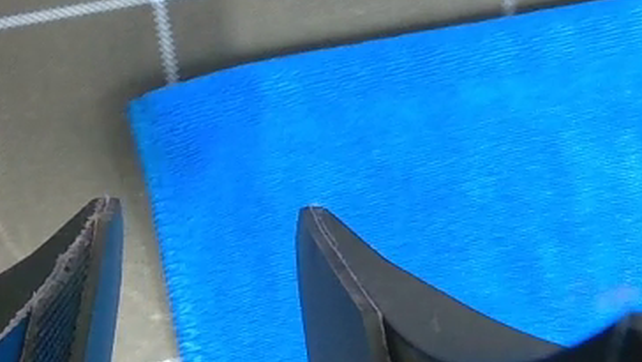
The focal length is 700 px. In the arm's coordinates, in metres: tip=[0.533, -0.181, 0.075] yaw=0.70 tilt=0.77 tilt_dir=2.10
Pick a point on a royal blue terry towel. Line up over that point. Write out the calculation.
Royal blue terry towel: at (572, 165)
Going straight down, the gripper lands at: (182, 176)
Gap right in the image ≈ 0.122 m
Gap up in the image ≈ 0.001 m
Image right, in the arm's axes = (cos(yaw), sin(yaw)) = (cos(0.70), sin(0.70)) = (0.765, 0.644)
Image up, in the arm's axes = (-sin(yaw), cos(yaw)) = (-0.644, 0.765)
Move = gap right × image right + gap up × image up = 0.122 × (0.765, 0.644) + 0.001 × (-0.644, 0.765) = (0.093, 0.079) m
Goal = tip + move = (0.533, -0.181) + (0.093, 0.079) = (0.626, -0.102) m
Length of the move = √(0.093² + 0.079²) = 0.122 m
Lined up before moving (within 0.02 m)? 0.122 ≥ 0.02, so no
